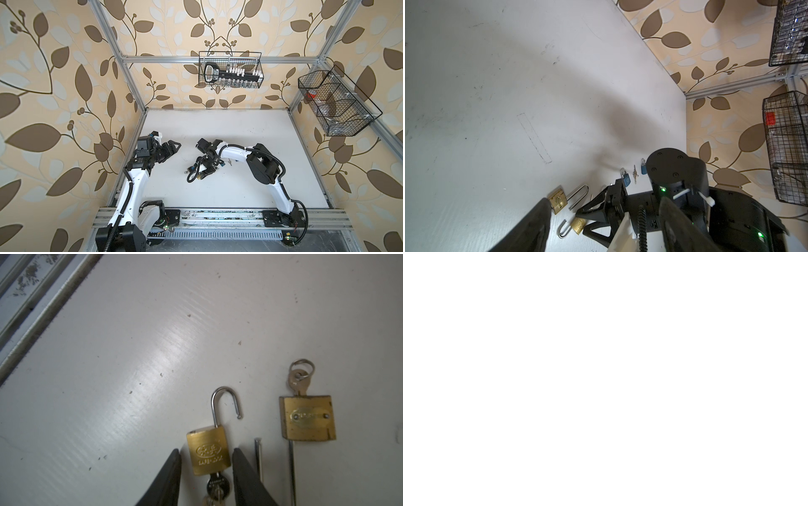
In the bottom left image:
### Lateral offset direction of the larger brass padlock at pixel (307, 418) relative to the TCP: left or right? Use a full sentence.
To bring the tool in line with the larger brass padlock at pixel (307, 418), nudge it right.

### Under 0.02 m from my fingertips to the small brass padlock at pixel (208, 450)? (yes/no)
Yes

